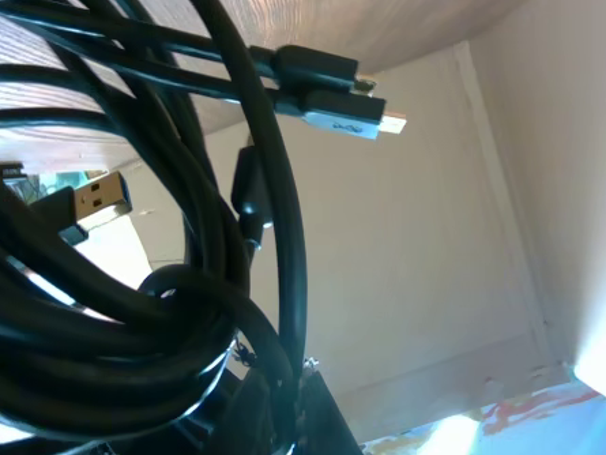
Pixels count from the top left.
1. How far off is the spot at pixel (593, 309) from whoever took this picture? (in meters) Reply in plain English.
Along the camera's viewing axis, the spot at pixel (593, 309) is 0.827 meters out.
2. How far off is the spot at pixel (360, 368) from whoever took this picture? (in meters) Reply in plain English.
Along the camera's viewing axis, the spot at pixel (360, 368) is 1.027 meters out.
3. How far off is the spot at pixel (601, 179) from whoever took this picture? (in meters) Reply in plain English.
Along the camera's viewing axis, the spot at pixel (601, 179) is 0.673 meters out.
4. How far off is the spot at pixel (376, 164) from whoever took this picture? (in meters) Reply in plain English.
Along the camera's viewing axis, the spot at pixel (376, 164) is 0.934 meters out.
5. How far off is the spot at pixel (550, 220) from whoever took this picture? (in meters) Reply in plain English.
Along the camera's viewing axis, the spot at pixel (550, 220) is 0.855 meters out.
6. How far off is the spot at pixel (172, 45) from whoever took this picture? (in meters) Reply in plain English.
Along the camera's viewing axis, the spot at pixel (172, 45) is 0.117 meters out.
